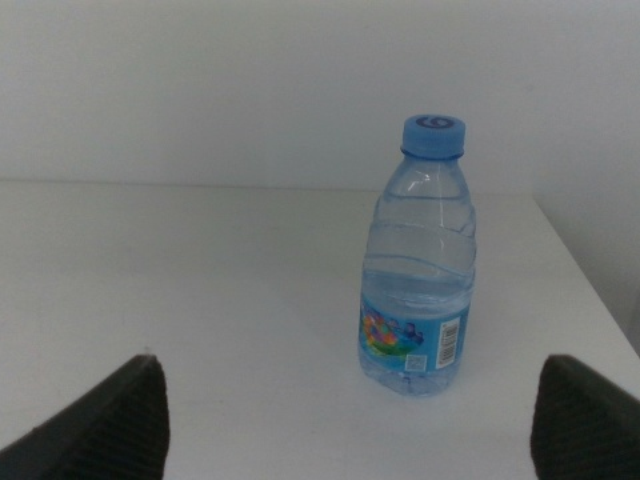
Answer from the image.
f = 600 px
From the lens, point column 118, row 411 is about 4 inches away.
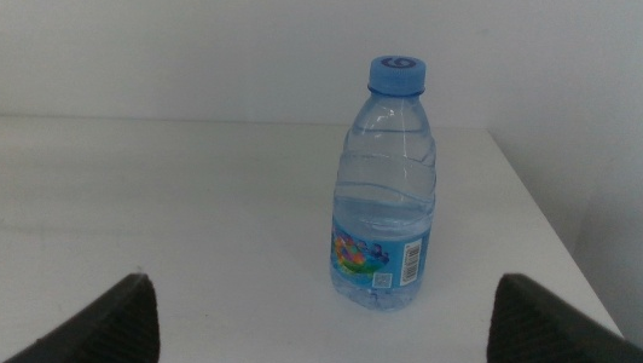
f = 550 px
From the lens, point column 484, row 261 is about 17 inches away.
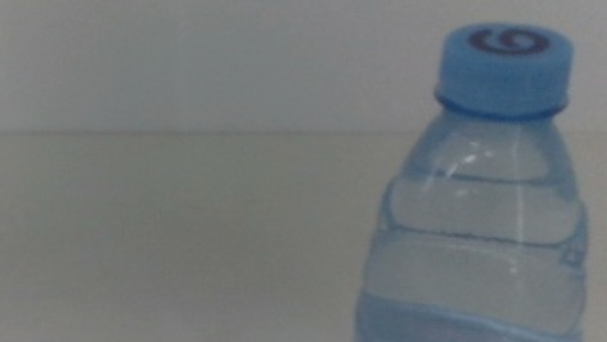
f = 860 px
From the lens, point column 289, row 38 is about 21 inches away.
